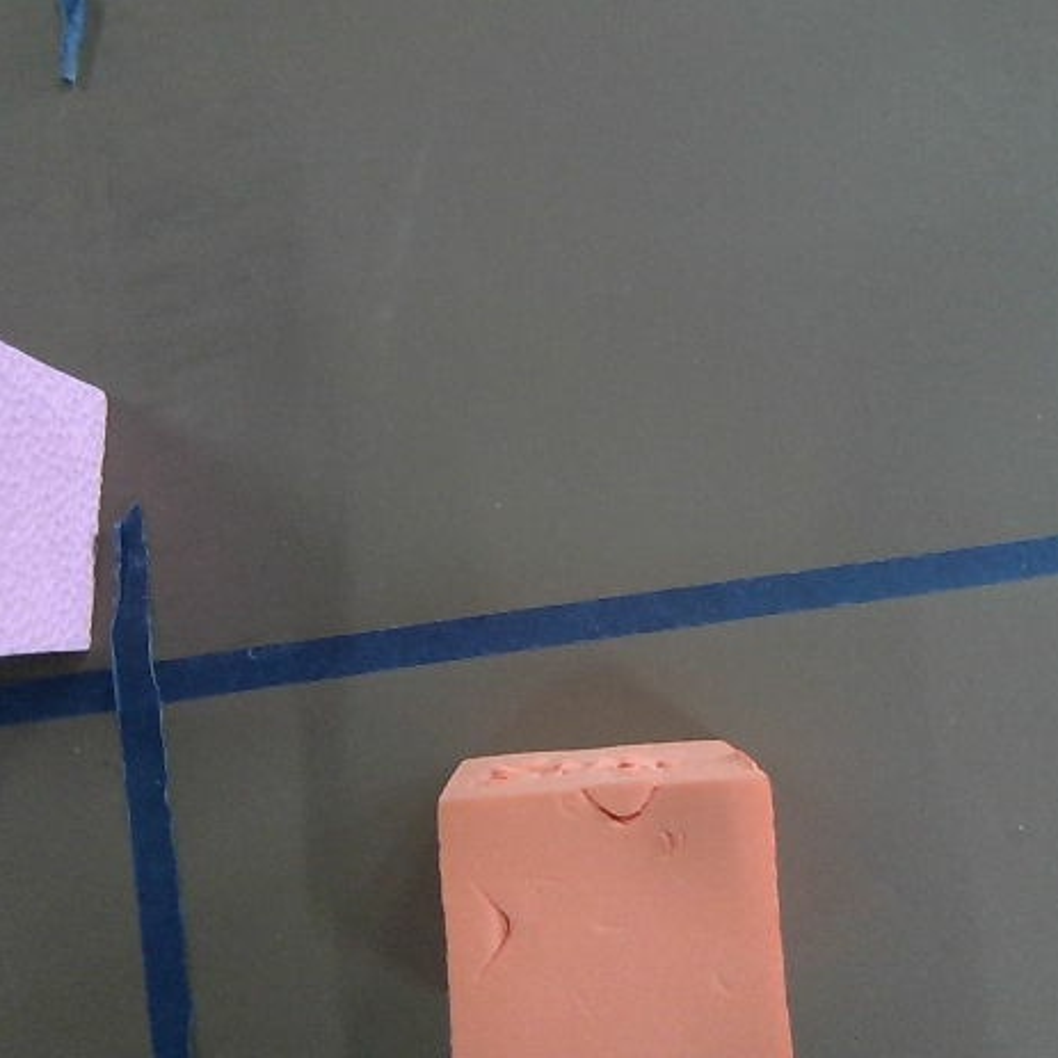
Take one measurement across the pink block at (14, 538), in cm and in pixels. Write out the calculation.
Real span ≈ 5.8 cm
Endpoints: (14, 350), (14, 652)
Span in the image = 652 − 350 = 302 px
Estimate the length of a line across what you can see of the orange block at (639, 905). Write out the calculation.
Real span ≈ 5.9 cm
Endpoints: (446, 919), (775, 896)
Span in the image = √((775 − 446)² + (919 − 896)²) = 330 px
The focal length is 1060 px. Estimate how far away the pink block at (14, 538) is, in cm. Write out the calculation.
Depth = focal length × real span ÷ span in the image = 1060 × 5.8 ÷ 302 = 20.4 cm
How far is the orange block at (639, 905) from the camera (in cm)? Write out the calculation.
Depth = focal length × real span ÷ span in the image = 1060 × 5.9 ÷ 330 = 19.0 cm
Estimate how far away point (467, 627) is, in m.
0.248
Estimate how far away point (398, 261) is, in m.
0.255
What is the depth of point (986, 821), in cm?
25.4
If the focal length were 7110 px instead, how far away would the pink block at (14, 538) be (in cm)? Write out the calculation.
Depth = focal length × real span ÷ span in the image = 7110 × 5.8 ÷ 302 = 136.5 cm
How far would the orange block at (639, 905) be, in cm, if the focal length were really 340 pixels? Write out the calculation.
Depth = focal length × real span ÷ span in the image = 340 × 5.9 ÷ 330 = 6.1 cm
